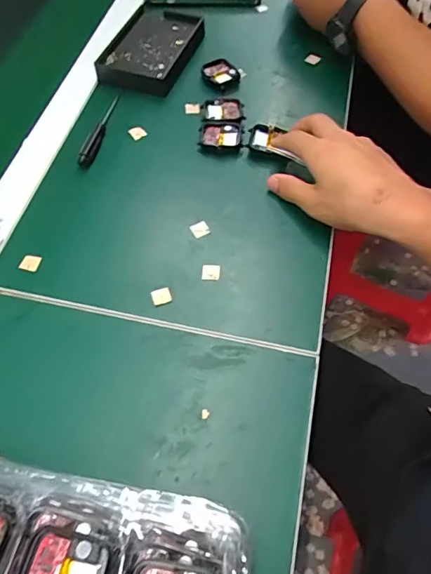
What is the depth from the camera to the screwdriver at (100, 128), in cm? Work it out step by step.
Edges: (117, 95), (84, 168)
Actual size across the view ≈ 8.8 cm
Size in pixels = sqrt((117 - 84)^2 + (168 - 95)^2) = 80 px
Focal length ≈ 450 px
Depth = focal length * actual size / size in pixels = 450 * 8.8 / 80 = 49.5 cm
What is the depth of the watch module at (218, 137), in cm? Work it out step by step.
Edges: (199, 136), (242, 136)
Actual size across the view ≈ 4.7 cm
Size in pixels = 242 - 199 = 43 px
Depth = focal length * actual size / size in pixels = 450 * 4.7 / 43 = 49.2 cm
